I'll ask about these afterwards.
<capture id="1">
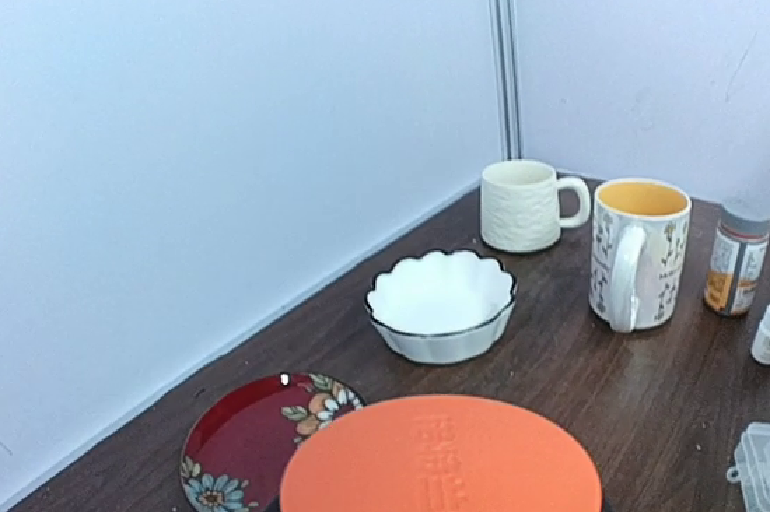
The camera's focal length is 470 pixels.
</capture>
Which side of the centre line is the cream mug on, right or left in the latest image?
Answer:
right
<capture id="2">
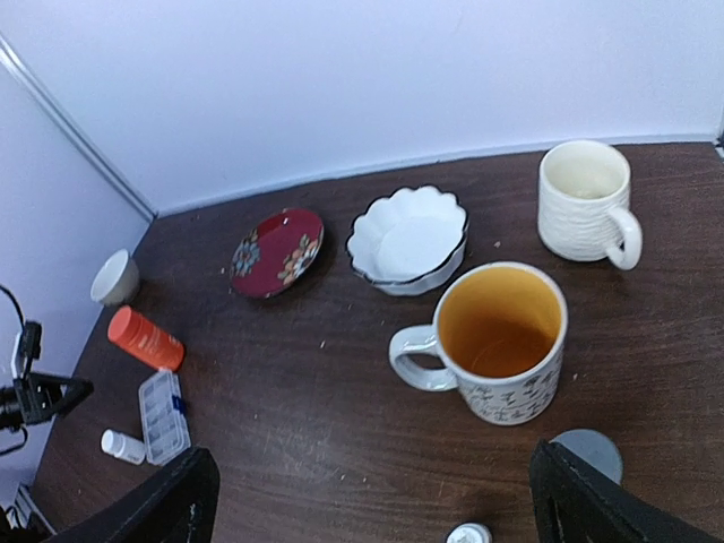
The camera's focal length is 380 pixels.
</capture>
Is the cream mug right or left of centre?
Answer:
right
